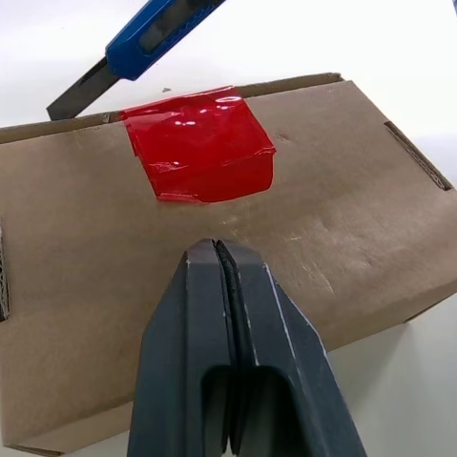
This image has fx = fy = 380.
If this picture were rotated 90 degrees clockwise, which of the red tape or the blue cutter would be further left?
The red tape
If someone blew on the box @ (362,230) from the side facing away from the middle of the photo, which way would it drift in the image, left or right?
Left
